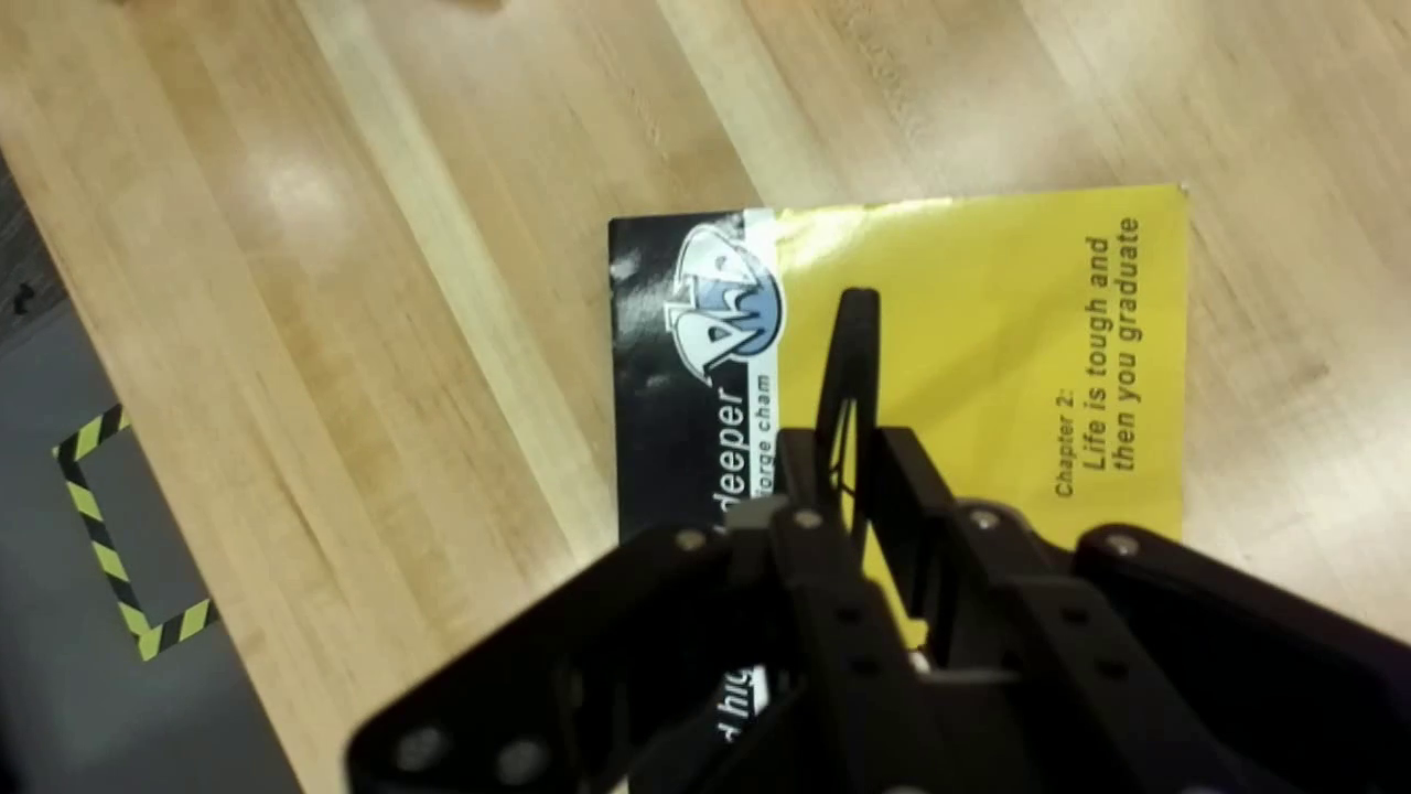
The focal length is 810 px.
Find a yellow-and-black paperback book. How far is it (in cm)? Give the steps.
Location: (1031, 282)
Opposite edges: (615, 385), (1184, 363)
Size in the image = √((1184 − 615)² + (385 − 363)²) = 569 px
Real size ≈ 19.1 cm
Depth = focal length × real size ÷ size in the image = 810 × 19.1 ÷ 569 = 27.2 cm
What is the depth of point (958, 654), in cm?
12.1
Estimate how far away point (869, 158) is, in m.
0.286
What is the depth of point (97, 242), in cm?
37.7
